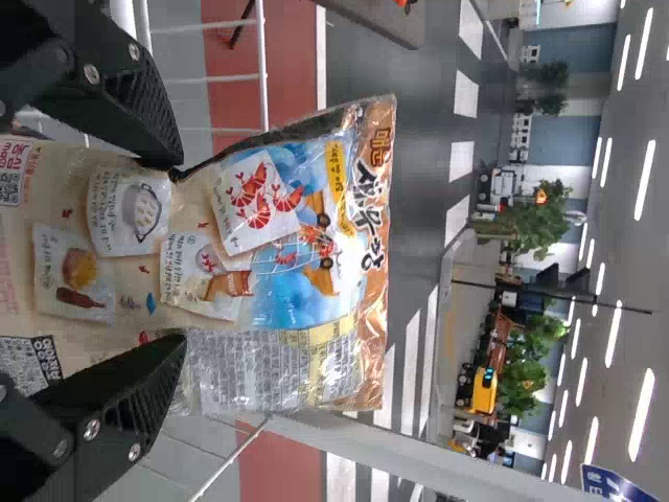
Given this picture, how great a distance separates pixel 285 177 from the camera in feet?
0.533

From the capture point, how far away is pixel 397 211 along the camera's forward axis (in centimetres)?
373.6

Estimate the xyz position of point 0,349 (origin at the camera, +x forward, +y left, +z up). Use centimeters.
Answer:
(16.3, 13.5, -4.1)

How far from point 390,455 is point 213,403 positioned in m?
0.108

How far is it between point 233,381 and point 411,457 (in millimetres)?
113

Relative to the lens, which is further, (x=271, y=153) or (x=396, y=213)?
(x=396, y=213)

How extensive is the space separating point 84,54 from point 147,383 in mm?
98

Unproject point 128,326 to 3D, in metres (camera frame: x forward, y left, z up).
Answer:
(0.168, 0.086, -0.032)

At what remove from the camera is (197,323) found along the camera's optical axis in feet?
0.551

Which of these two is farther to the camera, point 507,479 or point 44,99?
point 507,479

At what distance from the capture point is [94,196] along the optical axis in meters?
0.156

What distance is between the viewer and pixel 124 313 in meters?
0.166

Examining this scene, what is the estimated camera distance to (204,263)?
16.2 centimetres

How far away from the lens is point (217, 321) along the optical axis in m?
0.169

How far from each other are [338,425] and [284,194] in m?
0.151

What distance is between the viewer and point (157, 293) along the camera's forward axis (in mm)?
163

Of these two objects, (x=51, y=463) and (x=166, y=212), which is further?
(x=166, y=212)
